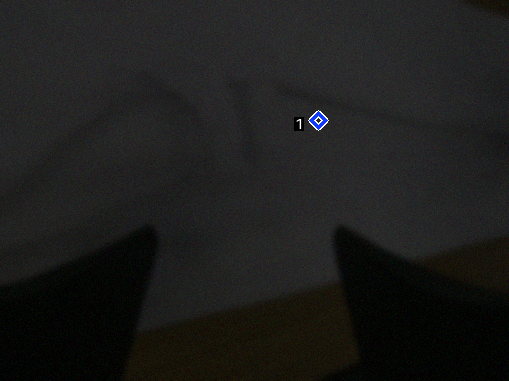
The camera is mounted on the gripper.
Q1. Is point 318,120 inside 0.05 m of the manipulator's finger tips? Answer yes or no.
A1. no

